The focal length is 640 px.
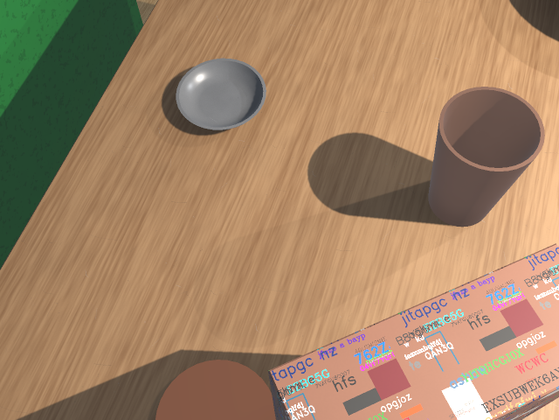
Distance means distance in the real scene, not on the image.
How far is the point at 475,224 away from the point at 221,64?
0.291 m

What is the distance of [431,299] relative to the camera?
11.77 inches

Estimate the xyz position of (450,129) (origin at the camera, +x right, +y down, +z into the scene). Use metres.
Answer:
(0.140, -0.066, 0.520)

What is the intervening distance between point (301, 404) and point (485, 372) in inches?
3.26

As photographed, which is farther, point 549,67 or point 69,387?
point 549,67

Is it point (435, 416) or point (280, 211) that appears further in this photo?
point (280, 211)

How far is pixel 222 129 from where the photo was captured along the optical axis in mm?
599

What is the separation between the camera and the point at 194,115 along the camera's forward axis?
0.615m

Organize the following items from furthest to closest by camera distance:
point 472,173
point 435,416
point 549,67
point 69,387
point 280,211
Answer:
point 549,67
point 280,211
point 69,387
point 472,173
point 435,416

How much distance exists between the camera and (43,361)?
0.512 meters

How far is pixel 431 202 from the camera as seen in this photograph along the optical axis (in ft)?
1.837

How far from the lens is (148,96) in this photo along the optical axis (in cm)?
63.8

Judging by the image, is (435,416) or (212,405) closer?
(435,416)

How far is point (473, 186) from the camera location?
48.6 centimetres

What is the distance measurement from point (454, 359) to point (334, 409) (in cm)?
5.9

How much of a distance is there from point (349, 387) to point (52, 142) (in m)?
0.869

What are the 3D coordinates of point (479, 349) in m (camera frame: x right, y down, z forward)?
(0.090, 0.063, 0.287)

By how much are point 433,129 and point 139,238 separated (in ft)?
0.967

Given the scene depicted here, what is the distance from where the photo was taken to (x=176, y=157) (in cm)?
60.3

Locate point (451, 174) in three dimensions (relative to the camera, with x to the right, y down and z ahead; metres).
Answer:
(0.132, -0.027, 0.490)

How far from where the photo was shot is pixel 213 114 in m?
0.621

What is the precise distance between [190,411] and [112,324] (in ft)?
0.330

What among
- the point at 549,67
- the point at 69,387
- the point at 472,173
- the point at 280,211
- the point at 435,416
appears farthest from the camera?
the point at 549,67
